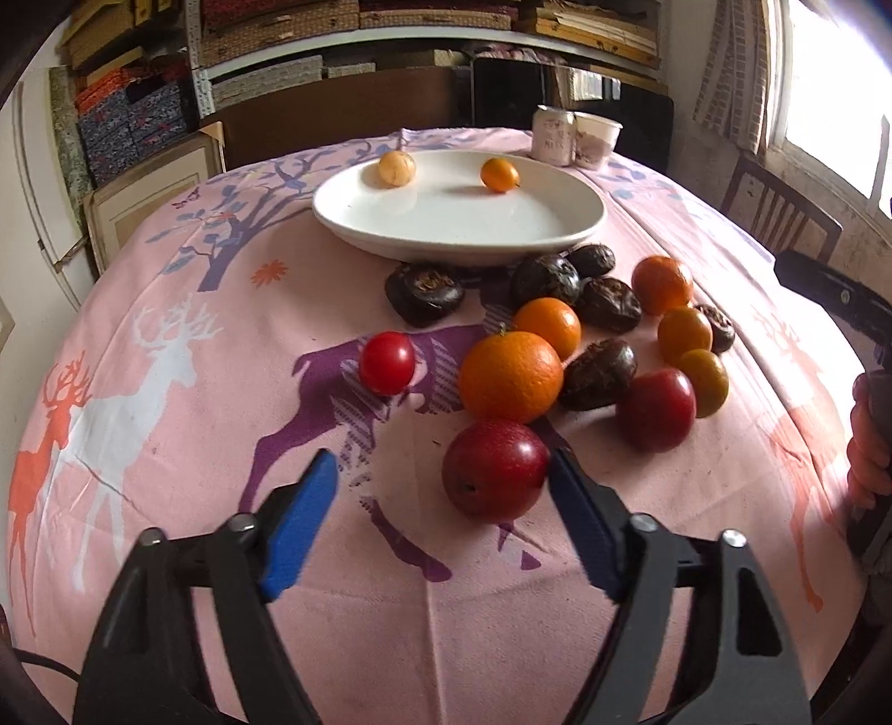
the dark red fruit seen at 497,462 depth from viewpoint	0.110 meters
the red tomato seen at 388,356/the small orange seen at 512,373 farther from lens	the red tomato
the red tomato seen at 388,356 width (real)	0.026 meters
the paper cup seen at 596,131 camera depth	0.373 meters
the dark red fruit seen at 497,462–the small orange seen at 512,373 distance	0.036 meters
